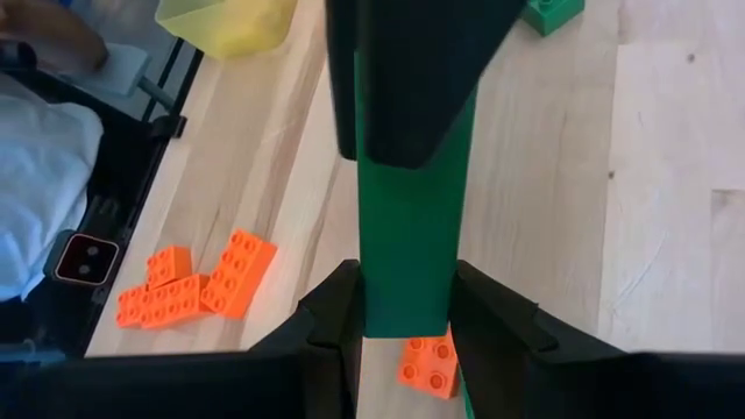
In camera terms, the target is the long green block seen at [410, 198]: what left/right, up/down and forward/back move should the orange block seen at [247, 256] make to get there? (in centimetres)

10.5 cm to the right, 3.7 cm up, 20.3 cm back

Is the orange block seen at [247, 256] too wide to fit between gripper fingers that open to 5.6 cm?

no

